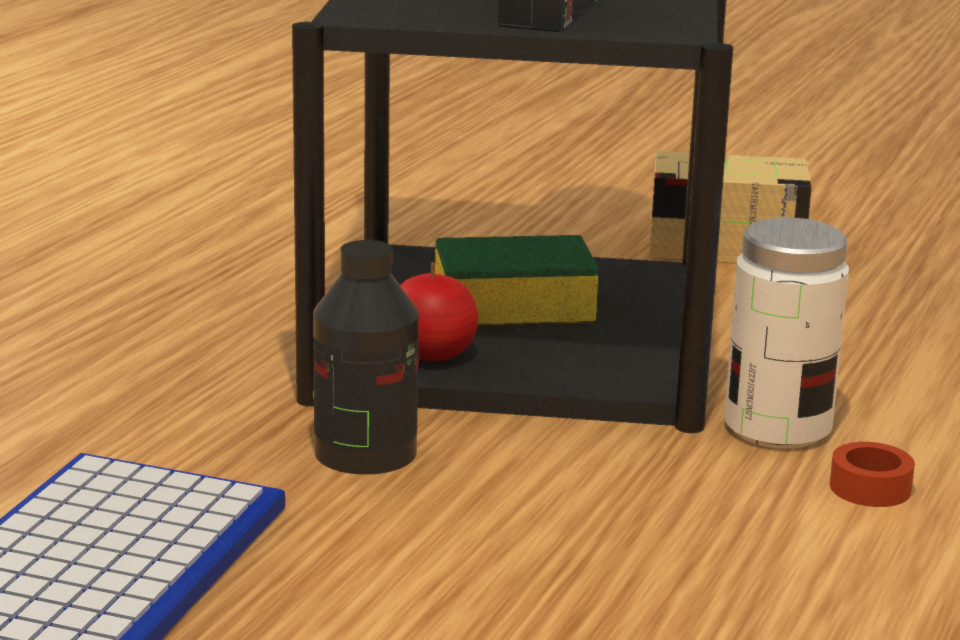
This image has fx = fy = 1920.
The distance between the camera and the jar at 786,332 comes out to 1.1 metres.
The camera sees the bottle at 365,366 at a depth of 1.1 metres.
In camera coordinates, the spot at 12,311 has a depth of 1.3 metres.
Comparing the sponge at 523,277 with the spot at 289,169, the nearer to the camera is the sponge at 523,277.
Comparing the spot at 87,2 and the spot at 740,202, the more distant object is the spot at 87,2.
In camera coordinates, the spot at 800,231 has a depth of 1.2 metres.
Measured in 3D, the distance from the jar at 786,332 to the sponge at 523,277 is 0.2 metres.
